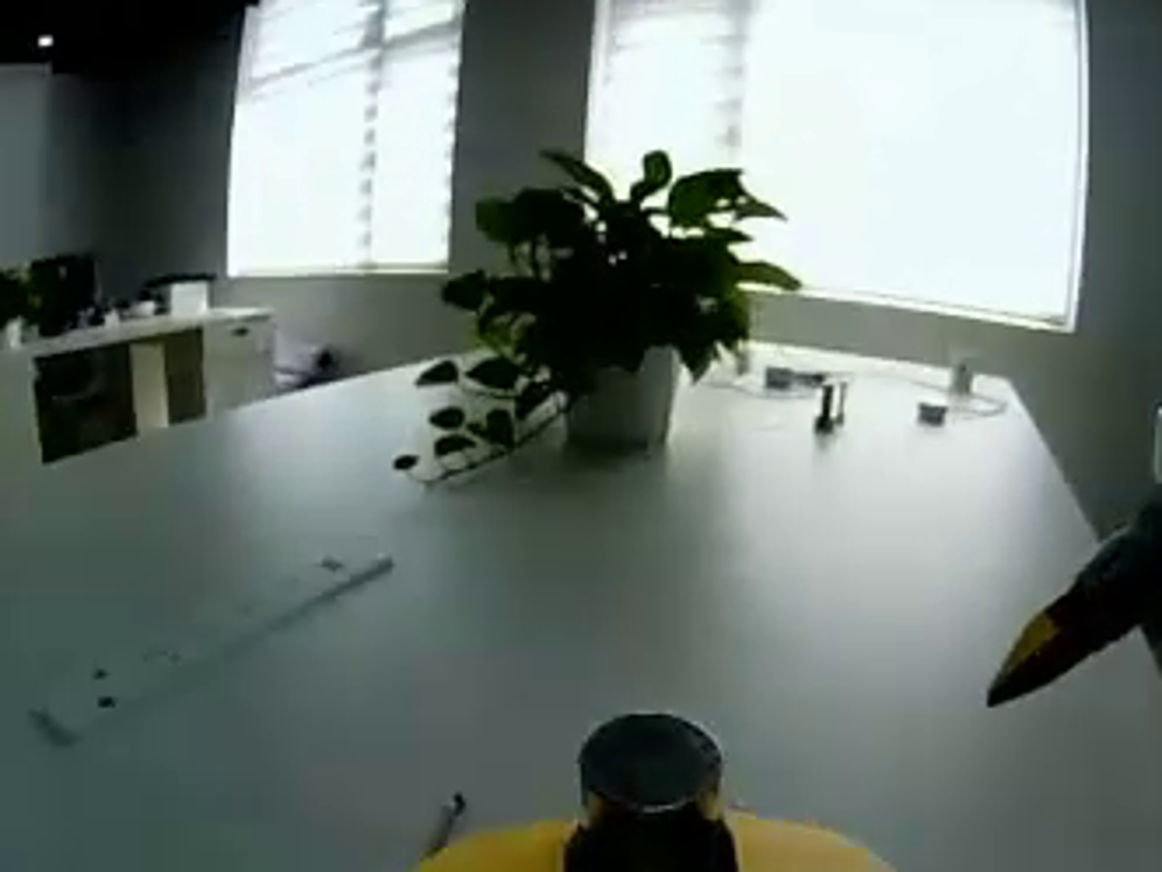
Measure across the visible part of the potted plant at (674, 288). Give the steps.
True span ≈ 34.7 cm
Opposite edges: (475, 318), (784, 272)
Apparent span = √((784 - 475)² + (318 - 272)²) = 312 px
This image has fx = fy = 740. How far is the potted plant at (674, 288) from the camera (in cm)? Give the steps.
Depth = focal length · true span / apparent span = 740 · 34.7 / 312 = 82.3 cm
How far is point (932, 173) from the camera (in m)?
2.050
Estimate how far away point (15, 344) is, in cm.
215.5
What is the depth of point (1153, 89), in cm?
161.4
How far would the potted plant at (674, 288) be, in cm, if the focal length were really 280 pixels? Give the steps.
Depth = focal length · true span / apparent span = 280 · 34.7 / 312 = 31.1 cm
